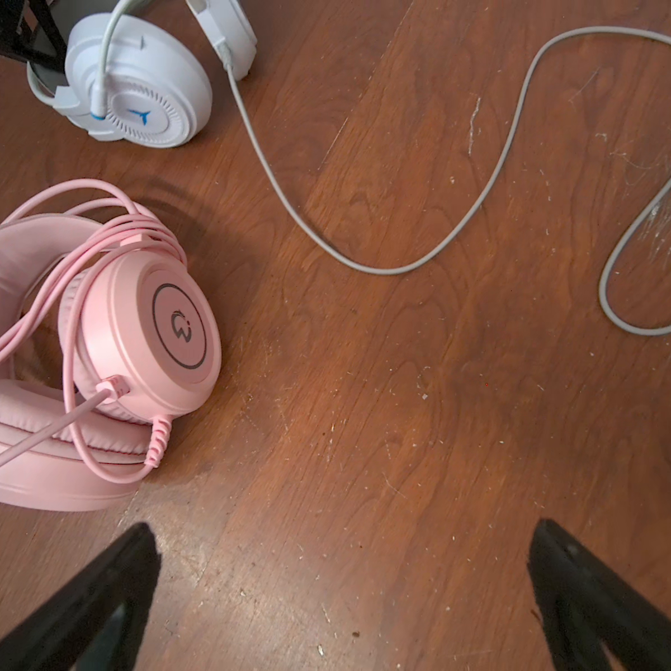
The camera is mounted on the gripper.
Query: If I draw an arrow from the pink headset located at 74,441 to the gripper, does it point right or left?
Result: right
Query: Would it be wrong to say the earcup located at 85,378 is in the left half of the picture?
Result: no
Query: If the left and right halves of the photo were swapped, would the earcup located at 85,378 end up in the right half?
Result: yes
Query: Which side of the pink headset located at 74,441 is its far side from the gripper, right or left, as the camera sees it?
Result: left
